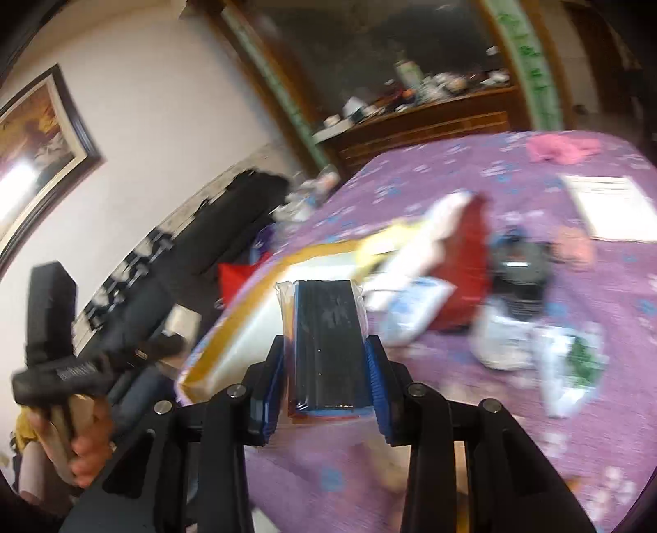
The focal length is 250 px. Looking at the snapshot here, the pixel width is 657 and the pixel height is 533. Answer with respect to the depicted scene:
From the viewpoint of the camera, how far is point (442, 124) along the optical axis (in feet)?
3.155

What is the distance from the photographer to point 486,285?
0.189m

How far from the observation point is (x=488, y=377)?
170 mm

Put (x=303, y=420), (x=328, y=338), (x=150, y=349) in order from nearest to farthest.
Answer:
(x=303, y=420)
(x=328, y=338)
(x=150, y=349)

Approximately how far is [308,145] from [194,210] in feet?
3.054

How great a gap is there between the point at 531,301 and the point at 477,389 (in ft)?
0.295

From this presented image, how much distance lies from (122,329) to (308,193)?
118.7cm

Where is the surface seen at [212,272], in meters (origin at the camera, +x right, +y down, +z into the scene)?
(-0.581, -0.015, 1.195)

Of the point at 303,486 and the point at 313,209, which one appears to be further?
the point at 313,209

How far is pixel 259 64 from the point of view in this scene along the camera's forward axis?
4.157 feet

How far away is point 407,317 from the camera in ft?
0.754

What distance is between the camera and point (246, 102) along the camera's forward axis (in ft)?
5.057

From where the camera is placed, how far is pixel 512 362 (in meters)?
0.162

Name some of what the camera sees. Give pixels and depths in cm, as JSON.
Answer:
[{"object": "dark wrapped pack", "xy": [324, 340], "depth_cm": 11.2}]

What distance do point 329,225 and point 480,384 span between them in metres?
0.438

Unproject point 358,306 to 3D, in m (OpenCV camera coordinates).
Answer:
(0.016, 0.016, 0.130)

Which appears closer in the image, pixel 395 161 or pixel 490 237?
pixel 490 237

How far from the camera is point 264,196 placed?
1.442 meters
